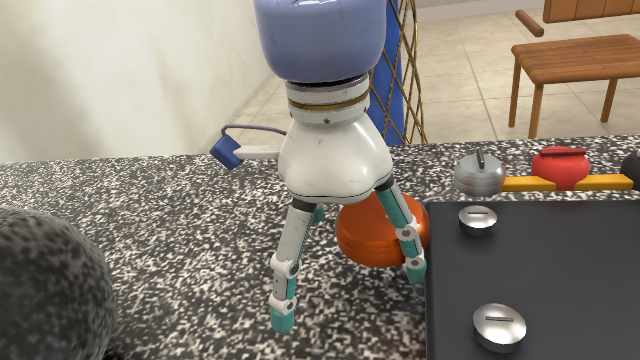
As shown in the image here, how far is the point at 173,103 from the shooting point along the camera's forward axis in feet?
8.469

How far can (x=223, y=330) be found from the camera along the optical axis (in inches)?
17.80

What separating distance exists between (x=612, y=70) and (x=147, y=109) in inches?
93.45

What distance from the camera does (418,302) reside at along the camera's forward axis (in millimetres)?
442

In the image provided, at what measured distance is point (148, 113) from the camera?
7.685 feet

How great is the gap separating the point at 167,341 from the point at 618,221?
47.8cm

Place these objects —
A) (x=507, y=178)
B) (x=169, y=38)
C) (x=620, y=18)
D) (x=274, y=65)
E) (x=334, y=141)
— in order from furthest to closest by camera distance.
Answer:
(x=620, y=18) > (x=169, y=38) > (x=507, y=178) > (x=334, y=141) > (x=274, y=65)

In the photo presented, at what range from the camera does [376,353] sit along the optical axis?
1.307 ft

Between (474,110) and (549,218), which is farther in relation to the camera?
(474,110)

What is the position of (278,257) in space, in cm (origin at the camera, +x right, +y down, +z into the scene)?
(-3.1, 5.8, 29.9)

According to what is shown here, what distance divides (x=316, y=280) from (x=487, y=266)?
220mm

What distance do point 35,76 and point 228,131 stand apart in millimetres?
1574

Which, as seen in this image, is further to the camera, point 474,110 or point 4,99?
point 474,110

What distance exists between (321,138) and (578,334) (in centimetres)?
22.6

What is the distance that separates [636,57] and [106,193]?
2.195 m

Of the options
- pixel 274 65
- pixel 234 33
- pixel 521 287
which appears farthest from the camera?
pixel 234 33

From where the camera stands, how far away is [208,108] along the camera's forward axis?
9.859 ft

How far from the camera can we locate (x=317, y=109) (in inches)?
10.36

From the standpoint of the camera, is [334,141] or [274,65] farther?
[334,141]

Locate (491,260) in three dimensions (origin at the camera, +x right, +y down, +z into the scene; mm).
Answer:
(150, 70, 346)

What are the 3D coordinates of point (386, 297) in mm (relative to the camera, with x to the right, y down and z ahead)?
(76, 135, 455)

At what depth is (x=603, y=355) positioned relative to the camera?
0.859 ft

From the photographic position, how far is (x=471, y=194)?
16.41 inches
